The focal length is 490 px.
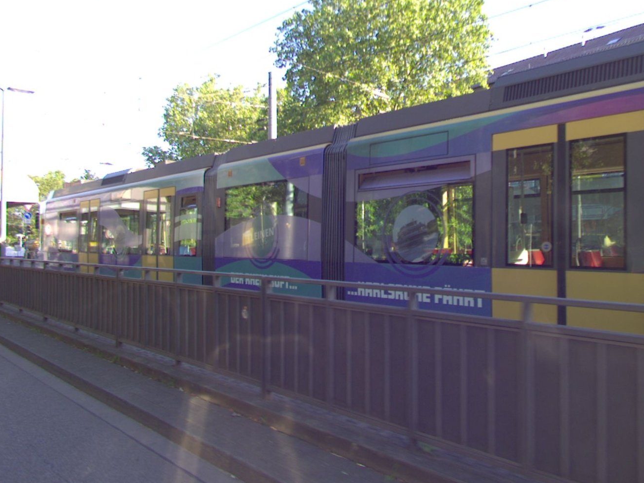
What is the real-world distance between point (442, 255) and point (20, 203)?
45.9 feet

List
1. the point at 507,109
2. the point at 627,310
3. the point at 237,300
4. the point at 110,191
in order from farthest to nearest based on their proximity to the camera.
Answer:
the point at 110,191
the point at 237,300
the point at 507,109
the point at 627,310

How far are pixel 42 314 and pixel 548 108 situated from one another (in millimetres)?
7822

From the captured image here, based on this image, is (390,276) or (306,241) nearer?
(390,276)

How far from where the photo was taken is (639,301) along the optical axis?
4.19 m

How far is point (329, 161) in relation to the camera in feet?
23.5

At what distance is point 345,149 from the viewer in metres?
6.92

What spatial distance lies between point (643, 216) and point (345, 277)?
3.75 meters

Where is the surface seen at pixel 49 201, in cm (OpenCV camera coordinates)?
(-890, -128, 1683)

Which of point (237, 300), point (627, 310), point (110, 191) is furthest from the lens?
point (110, 191)

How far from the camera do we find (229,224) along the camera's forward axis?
29.4 feet

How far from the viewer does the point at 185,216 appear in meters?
10.2

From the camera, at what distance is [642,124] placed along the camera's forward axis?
4.16 m

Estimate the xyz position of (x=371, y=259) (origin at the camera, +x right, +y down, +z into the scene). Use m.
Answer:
(0.67, 0.24, 6.51)

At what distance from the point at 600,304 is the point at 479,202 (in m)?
1.62

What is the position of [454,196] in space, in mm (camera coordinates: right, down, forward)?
(1544, -508, 5570)

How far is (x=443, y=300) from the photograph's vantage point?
565 cm

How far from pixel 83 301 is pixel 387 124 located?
4644 millimetres

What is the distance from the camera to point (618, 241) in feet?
14.1

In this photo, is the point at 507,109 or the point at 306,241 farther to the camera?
the point at 306,241

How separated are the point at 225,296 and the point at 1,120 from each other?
630 centimetres

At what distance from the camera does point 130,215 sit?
11977 millimetres

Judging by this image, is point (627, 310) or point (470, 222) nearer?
point (627, 310)
